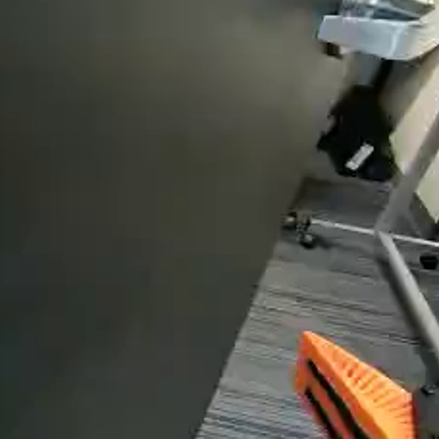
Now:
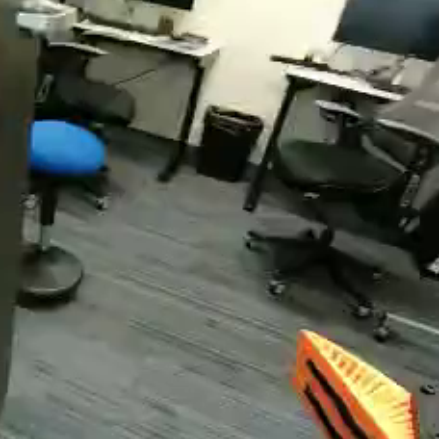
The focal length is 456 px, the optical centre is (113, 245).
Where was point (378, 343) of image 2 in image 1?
[305, 249]
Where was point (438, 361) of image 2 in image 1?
[360, 257]
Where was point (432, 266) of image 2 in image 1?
[349, 164]
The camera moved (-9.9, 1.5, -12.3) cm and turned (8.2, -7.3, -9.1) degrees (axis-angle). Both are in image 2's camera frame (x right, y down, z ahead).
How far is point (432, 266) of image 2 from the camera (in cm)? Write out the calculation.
Match in image 1: (349, 164)
Lens distortion: small
Without the rotation = (349, 164) rotated by (-8.2, 7.3, 9.1) degrees = (431, 272)
Shift in y = 272 - 266 = 6 px, too small to triangulate
Depth ≈ 227.2 cm
